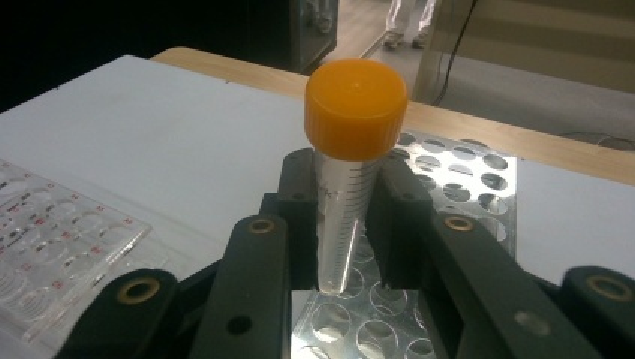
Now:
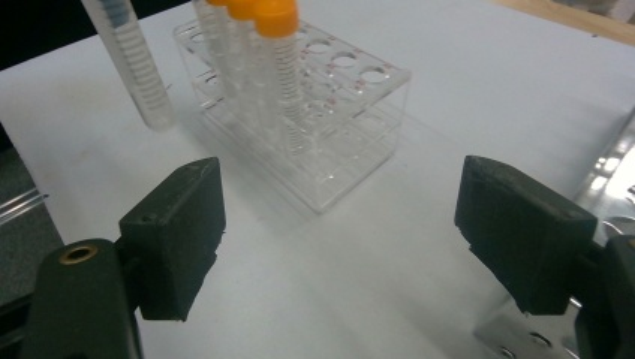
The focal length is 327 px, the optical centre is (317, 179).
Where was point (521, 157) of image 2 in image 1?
hidden
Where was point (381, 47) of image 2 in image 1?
[174, 159]
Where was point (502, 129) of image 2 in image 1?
hidden
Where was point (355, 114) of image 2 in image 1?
[83, 293]
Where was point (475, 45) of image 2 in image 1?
[262, 140]
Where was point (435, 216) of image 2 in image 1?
hidden
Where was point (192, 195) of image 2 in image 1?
on the gripper
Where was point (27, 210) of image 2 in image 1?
out of view
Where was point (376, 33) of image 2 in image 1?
[171, 144]
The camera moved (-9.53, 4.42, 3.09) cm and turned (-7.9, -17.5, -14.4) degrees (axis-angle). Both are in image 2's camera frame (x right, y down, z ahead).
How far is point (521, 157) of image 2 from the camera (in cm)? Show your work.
In image 1: hidden, so can't triangulate
Depth by eye ≈ 24.4 cm
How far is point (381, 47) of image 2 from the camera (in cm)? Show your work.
In image 1: (174, 159)
Lens distortion: small
Without the rotation = (174, 159) rotated by (7.9, 17.5, 14.4) degrees = (293, 95)
Shift in x = 293 - 381 = -88 px
Pixels from centre = 293 - 317 = -24 px
Depth = (focal length × move right - pixels from centre × move ahead) / shift = (327 × (-9.53) - (-24) × 3.09) / (-88) = (-3116.31 - (-74.16)) / (-88) = -3042.15 / (-88) = 34.6 cm
